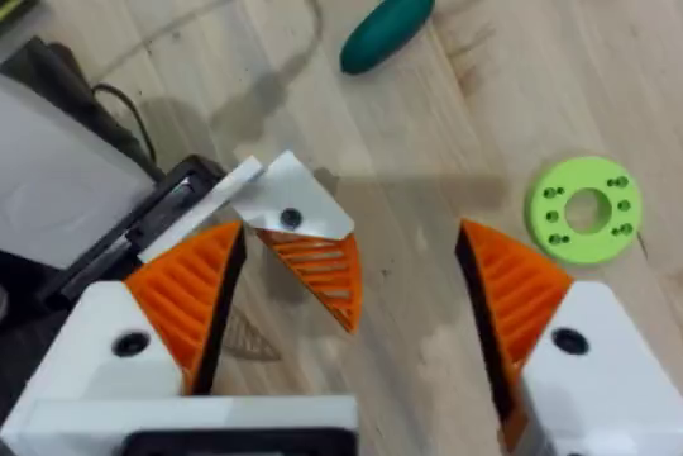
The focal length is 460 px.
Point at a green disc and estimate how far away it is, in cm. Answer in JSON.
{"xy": [596, 175], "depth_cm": 37.6}
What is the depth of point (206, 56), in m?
0.393
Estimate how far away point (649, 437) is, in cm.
9.4
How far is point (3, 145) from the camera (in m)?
0.154
